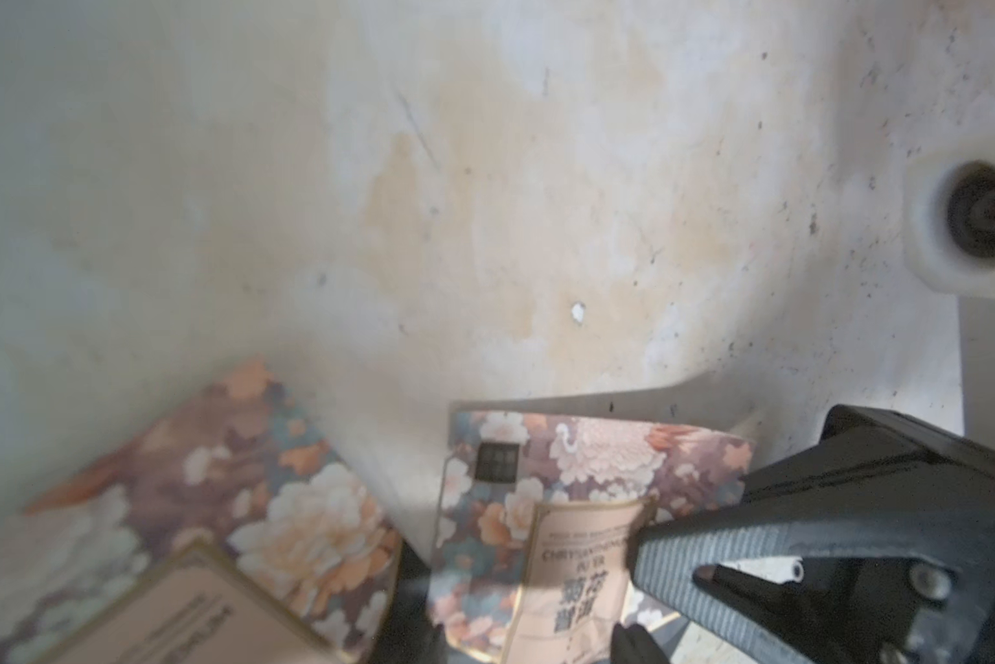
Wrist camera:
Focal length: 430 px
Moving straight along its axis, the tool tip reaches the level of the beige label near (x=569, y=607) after 1.3 centimetres.
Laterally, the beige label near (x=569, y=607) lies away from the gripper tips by 1.3 centimetres right.
